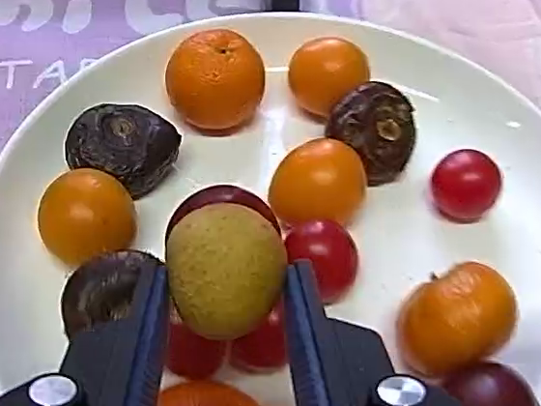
Q: Compared to 4 cm, is the yellow fruit wider? Write 1 for yes and 0 for no.
A: 0
Q: how far apart the yellow fruit at (x=225, y=269) and the plate at (x=532, y=117)
Use centimeters.
A: approx. 20.6 cm
